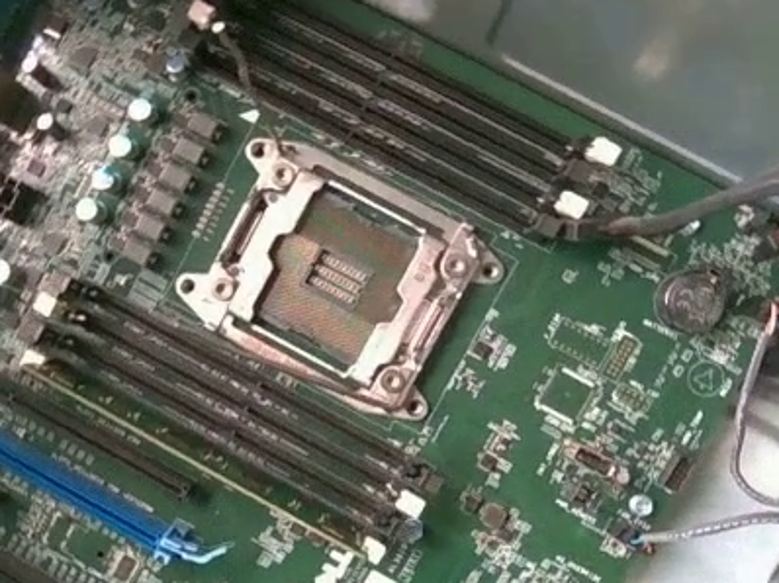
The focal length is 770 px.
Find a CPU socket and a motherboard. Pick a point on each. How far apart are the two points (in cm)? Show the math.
CPU socket: at (335, 280), depth ~ 28.1 cm
Motherboard: at (257, 339), depth ~ 28.5 cm
Offset in the image plane ~ 3.6 cm
Depth offset = 28.5 - 28.1 = 0.4 cm
Distance = sqrt(offset in the image plane**2 + depth offset**2) = sqrt(3.6**2 + 0.4**2) = 3.6 cm
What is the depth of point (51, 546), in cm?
29.8
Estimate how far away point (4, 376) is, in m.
0.294
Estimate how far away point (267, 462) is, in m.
0.287
